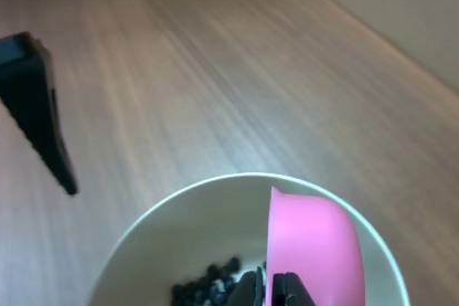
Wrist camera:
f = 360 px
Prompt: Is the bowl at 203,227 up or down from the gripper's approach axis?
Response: Down

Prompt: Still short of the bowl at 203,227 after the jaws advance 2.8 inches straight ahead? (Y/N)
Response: Y

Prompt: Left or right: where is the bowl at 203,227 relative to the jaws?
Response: Left

